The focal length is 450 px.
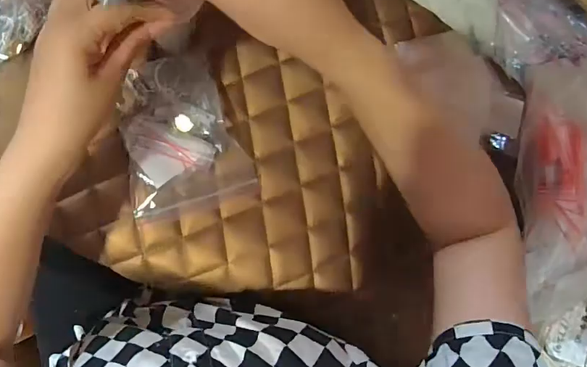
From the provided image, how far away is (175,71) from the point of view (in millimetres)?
399

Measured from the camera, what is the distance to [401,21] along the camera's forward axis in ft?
1.539

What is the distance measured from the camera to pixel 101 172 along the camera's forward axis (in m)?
0.398

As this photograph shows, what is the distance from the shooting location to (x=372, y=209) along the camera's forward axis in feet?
1.478

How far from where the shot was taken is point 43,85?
0.236 meters

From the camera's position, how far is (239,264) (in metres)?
0.415

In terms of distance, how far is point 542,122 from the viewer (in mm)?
459
